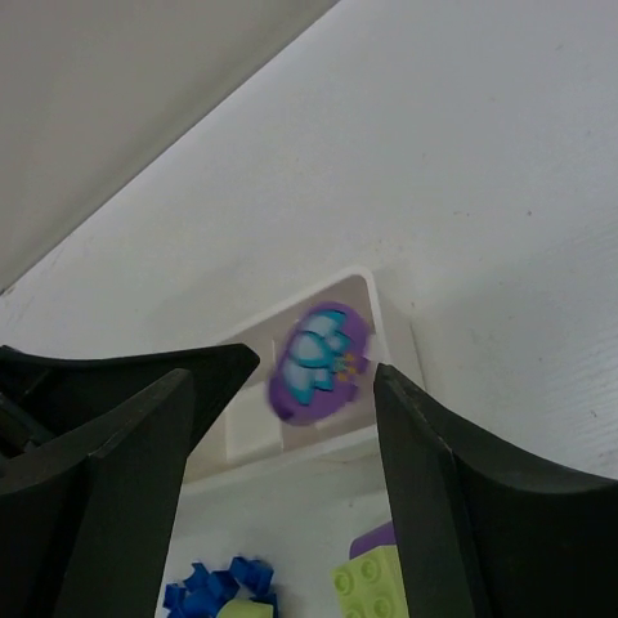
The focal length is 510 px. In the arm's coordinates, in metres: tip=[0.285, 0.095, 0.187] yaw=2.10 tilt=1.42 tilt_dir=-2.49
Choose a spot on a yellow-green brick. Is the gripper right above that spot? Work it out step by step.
Yellow-green brick: at (368, 585)
Where the gripper would land: (501, 467)
Gap right in the image ≈ -0.047 m
Gap up in the image ≈ -0.053 m
Image right, in the arm's axes = (cos(yaw), sin(yaw)) = (cos(2.10), sin(2.10)) = (-0.505, 0.863)
Image up, in the arm's axes = (-sin(yaw), cos(yaw)) = (-0.863, -0.505)
Move = gap right × image right + gap up × image up = -0.047 × (-0.505, 0.863) + (-0.053) × (-0.863, -0.505) = (0.069, -0.014) m
Goal = tip + move = (0.285, 0.095) + (0.069, -0.014) = (0.354, 0.081) m
Length of the move = √(0.069² + (-0.014)²) = 0.070 m
Lined up (within 0.02 m)? 0.070 ≥ 0.02, so no
